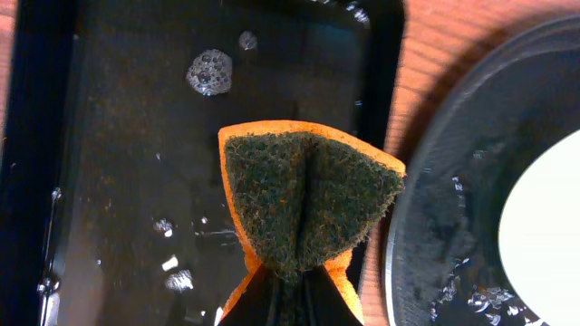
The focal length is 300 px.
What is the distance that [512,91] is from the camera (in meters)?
0.225

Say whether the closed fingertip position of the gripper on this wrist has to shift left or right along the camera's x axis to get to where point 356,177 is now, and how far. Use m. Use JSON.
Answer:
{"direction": "right", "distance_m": 0.019}

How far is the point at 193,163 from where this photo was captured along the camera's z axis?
18.2cm

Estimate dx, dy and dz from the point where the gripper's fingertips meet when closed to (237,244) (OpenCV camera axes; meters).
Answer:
(-0.035, 0.019, 0.097)

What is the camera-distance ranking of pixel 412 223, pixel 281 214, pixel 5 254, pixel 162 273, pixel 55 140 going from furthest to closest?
1. pixel 412 223
2. pixel 162 273
3. pixel 55 140
4. pixel 5 254
5. pixel 281 214

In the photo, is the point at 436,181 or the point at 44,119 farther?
the point at 436,181

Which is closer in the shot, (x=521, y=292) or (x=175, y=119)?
(x=175, y=119)

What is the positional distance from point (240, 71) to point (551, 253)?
0.292 m

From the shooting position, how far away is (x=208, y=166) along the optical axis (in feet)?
0.603

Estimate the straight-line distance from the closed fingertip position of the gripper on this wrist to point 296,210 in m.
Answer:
0.025

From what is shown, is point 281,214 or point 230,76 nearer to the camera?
point 281,214

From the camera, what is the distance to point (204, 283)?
0.621ft

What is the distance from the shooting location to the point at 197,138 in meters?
0.181

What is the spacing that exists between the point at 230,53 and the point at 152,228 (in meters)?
0.118

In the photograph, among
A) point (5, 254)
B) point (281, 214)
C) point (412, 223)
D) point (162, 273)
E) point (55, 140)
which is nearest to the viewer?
point (281, 214)

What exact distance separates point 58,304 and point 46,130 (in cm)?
10.3

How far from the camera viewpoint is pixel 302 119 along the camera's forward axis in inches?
7.61

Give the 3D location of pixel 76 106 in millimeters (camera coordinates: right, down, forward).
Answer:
(-123, -33, 166)

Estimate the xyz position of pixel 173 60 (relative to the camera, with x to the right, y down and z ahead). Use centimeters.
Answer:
(-7.1, -6.2, 17.5)

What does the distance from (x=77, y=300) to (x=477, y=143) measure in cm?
29.0

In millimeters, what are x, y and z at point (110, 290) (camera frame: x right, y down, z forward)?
(-112, 77, 177)

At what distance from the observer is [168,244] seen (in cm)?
18.3

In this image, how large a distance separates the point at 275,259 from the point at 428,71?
196mm

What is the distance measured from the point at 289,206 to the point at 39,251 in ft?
0.542

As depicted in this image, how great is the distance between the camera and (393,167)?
8.5 centimetres

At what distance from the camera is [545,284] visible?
9.77 inches

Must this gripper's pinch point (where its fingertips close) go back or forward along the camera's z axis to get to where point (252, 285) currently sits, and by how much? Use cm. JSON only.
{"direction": "back", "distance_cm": 2.6}
